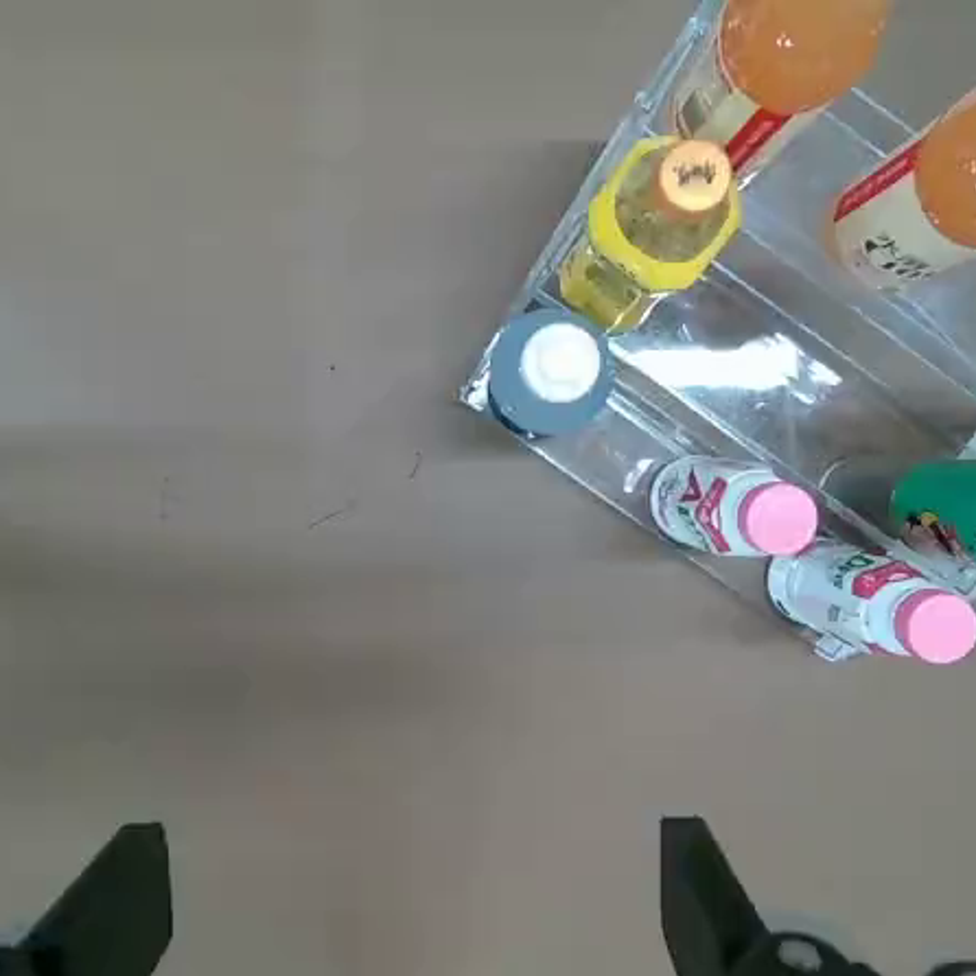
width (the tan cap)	29 mm
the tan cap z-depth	331 mm
